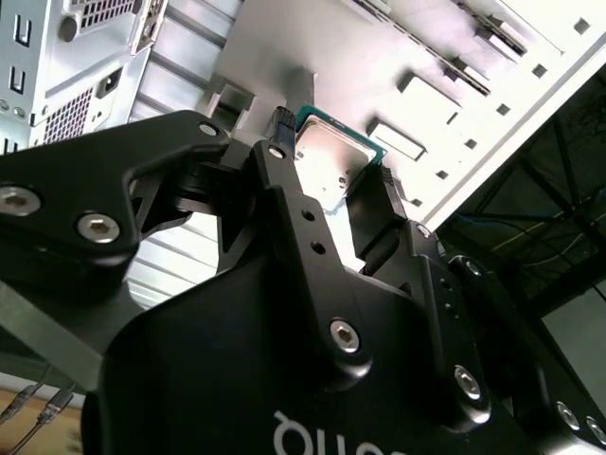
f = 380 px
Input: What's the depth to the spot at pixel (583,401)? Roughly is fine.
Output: I'd say 4 in.
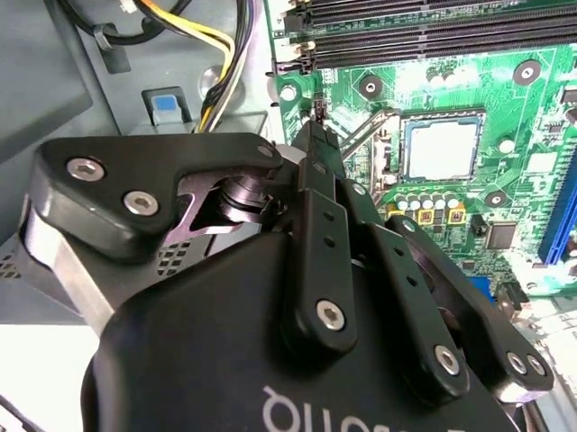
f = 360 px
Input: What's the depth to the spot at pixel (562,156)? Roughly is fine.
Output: I'd say 8 in.
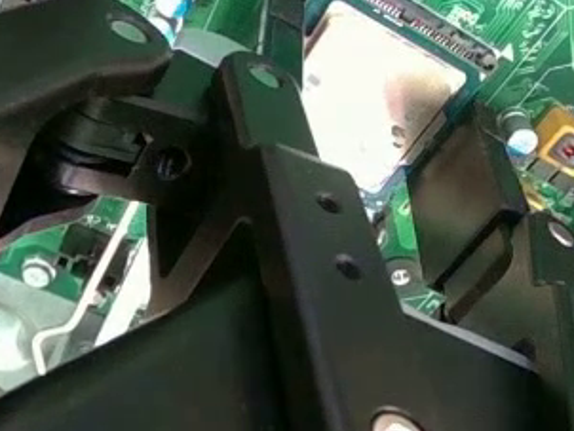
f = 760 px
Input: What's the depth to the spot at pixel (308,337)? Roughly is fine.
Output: I'd say 3 in.
